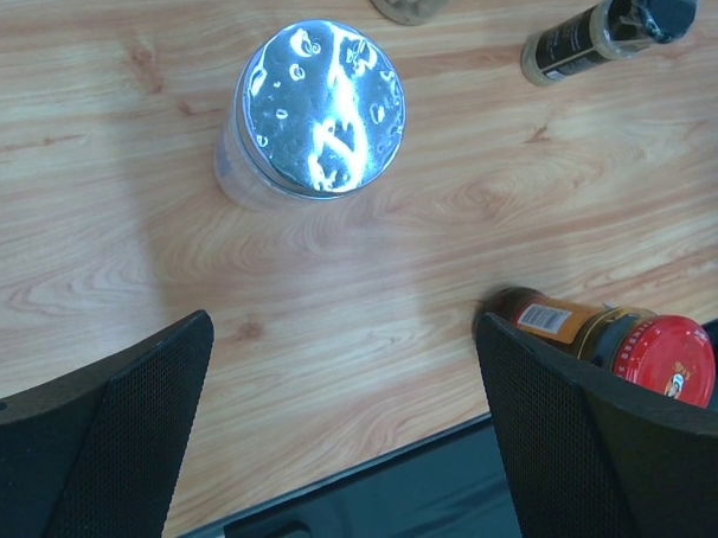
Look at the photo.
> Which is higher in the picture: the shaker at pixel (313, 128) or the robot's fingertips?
The shaker at pixel (313, 128).
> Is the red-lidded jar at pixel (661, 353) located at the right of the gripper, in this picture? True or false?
True
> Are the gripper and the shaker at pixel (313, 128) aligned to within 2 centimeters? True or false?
False
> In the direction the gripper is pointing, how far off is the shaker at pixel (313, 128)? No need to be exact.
Approximately 5 centimeters.
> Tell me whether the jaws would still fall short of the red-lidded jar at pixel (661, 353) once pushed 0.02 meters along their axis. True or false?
True
